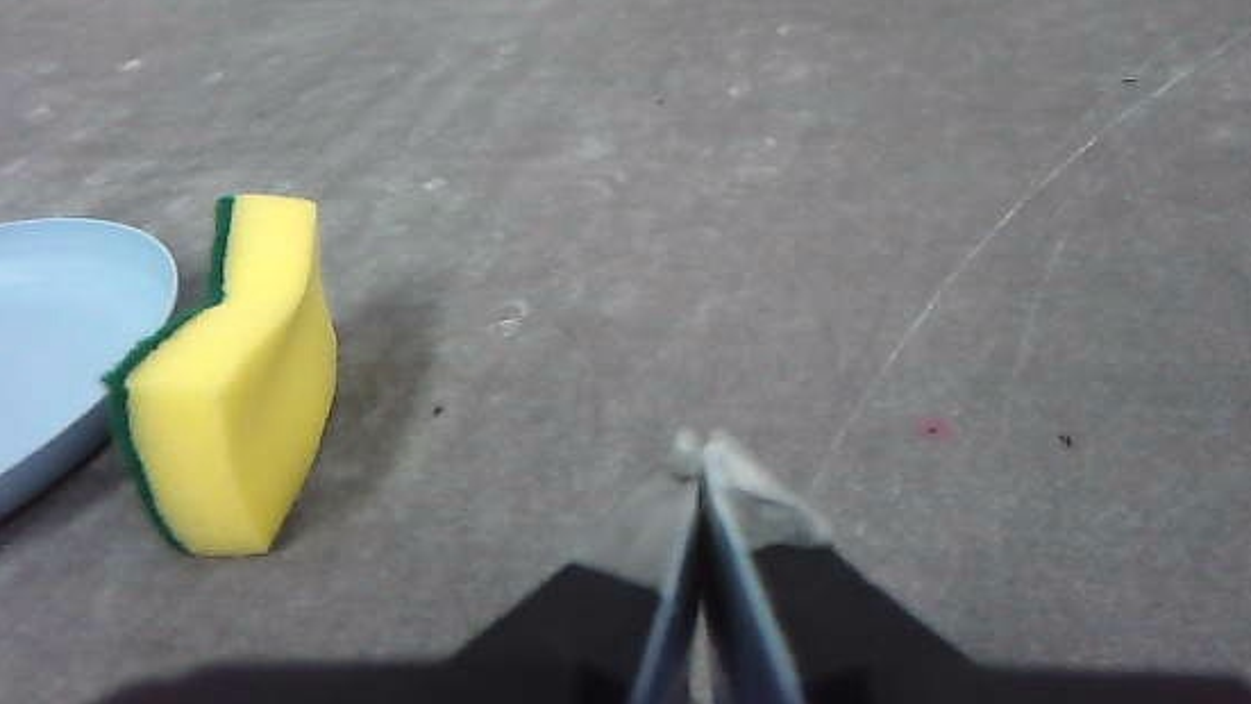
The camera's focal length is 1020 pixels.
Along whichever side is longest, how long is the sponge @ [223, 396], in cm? Looks like 11 cm.
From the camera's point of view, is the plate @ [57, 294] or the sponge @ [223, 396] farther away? The plate is more distant.
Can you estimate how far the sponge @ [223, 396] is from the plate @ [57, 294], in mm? Somewhere around 210 mm.
